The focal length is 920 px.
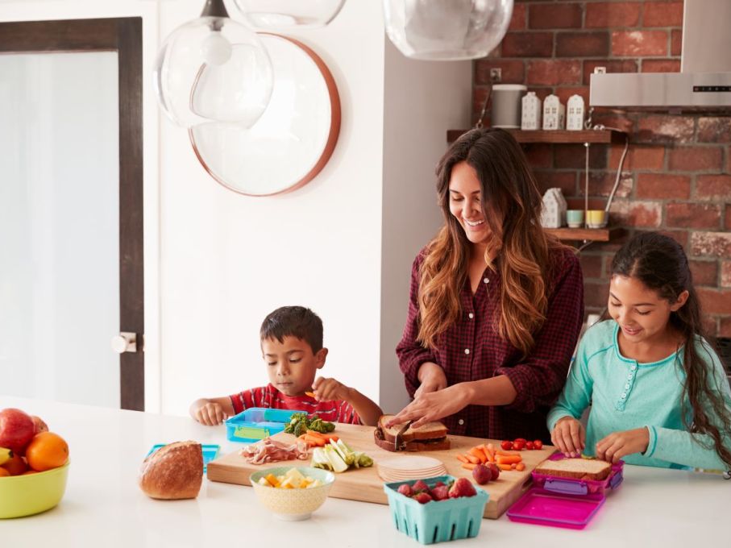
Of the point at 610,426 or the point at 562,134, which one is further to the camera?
the point at 562,134

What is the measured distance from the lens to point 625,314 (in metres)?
1.97

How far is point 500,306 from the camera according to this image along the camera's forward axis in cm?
217

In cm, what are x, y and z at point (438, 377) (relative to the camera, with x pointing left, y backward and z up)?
(-17, -218, -24)

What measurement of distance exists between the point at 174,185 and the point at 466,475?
1902mm

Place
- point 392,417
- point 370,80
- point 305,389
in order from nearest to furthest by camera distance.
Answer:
point 392,417, point 305,389, point 370,80

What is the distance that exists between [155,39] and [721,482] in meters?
2.41

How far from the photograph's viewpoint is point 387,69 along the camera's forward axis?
2.93 metres

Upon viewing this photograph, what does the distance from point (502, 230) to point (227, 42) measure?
98 cm

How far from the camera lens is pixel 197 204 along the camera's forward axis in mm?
3249

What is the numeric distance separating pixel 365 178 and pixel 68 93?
1306 mm

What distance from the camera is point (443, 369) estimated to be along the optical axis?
2255mm

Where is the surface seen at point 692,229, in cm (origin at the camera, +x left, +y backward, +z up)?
(-121, -343, 17)

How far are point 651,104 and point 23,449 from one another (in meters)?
2.20

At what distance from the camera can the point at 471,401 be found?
2031 mm

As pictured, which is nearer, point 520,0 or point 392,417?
point 392,417

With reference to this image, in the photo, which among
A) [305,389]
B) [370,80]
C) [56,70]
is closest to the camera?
[305,389]

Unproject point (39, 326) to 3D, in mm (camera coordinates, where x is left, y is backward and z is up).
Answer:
(1282, -3636, -207)

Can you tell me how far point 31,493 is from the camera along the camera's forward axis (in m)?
1.57

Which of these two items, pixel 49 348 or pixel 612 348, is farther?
pixel 49 348

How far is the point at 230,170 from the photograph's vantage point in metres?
3.11

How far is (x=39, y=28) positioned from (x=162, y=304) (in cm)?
114

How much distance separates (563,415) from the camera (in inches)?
82.2
